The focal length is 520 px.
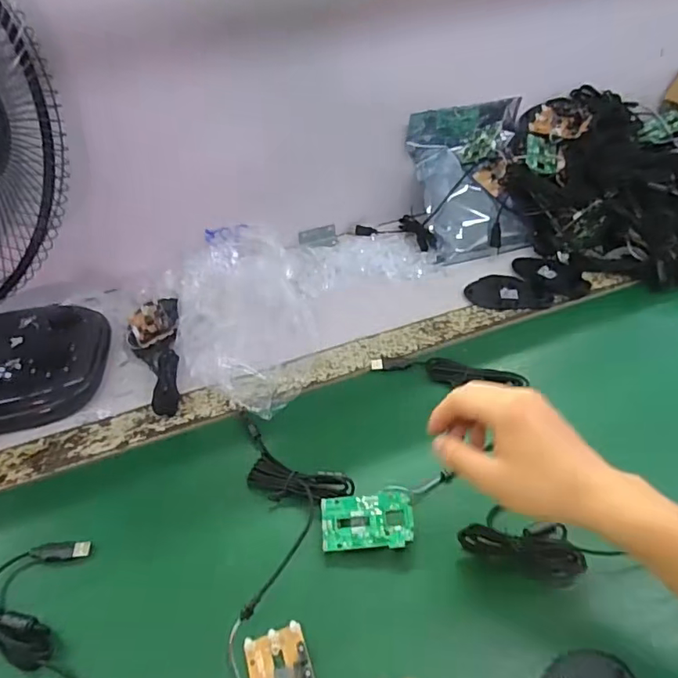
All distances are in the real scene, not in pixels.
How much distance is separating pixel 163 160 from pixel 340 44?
37.1 centimetres

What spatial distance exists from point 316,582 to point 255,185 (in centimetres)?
70.0

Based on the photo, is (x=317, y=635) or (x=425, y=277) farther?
(x=425, y=277)

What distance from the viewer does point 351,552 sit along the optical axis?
0.452m

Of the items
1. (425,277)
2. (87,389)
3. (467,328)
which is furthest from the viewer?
(425,277)

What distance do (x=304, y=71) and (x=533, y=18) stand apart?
1.310ft

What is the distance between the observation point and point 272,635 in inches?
15.61

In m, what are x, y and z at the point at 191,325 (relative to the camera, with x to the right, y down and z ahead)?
(-0.184, -0.017, 0.646)

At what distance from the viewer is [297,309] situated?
67.9 centimetres

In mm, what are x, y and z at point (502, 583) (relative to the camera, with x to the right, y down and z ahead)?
(139, 208, 442)

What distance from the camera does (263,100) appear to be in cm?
87.8

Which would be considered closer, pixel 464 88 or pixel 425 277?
pixel 425 277

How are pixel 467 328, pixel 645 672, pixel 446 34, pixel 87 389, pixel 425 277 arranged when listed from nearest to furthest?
1. pixel 645 672
2. pixel 87 389
3. pixel 467 328
4. pixel 425 277
5. pixel 446 34

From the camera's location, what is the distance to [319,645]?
1.389 ft

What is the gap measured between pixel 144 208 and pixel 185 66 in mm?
218

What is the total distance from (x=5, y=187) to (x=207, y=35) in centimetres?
40.0

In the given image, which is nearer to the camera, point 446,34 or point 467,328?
point 467,328

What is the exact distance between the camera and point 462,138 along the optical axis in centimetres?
81.6

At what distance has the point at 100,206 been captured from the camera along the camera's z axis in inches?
28.14

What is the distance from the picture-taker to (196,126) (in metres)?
0.822

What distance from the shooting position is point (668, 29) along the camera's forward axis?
0.865m

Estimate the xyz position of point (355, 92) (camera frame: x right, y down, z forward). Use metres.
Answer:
(0.031, -0.450, 0.948)

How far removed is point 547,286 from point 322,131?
51.0 centimetres
